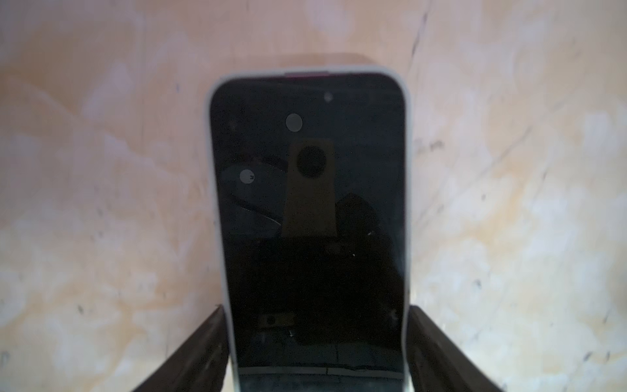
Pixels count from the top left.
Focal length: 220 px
**Question:** How far does the TCP still need to travel forward to reach the level of the phone at pixel (309, 221)?
**Answer:** 10 mm

**Question:** To aim at the phone at pixel (309, 221), must I shift up or down in what my camera sees?
**Answer:** up

